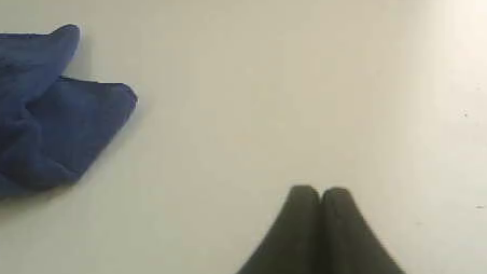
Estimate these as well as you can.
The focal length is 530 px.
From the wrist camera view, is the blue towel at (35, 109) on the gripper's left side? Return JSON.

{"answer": true}

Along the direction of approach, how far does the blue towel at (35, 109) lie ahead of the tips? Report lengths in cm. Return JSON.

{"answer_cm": 22.0}

